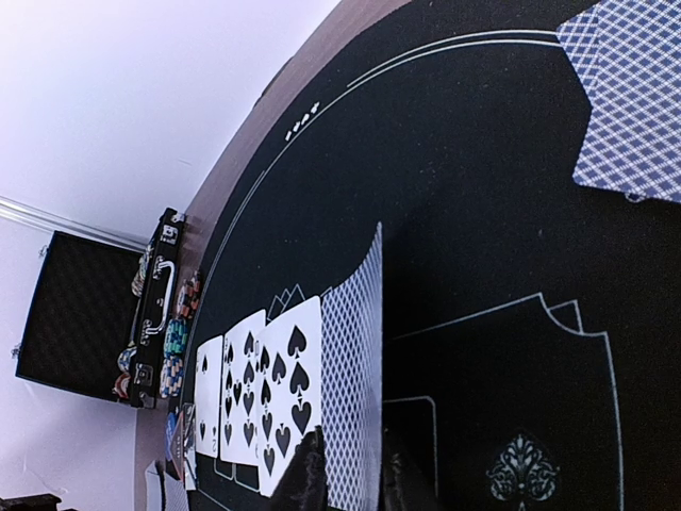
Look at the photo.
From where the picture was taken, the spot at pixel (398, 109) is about 149 millimeters away.
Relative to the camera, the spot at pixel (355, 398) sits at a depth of 109 millimeters.
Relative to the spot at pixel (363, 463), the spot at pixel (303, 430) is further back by 37 millimeters.
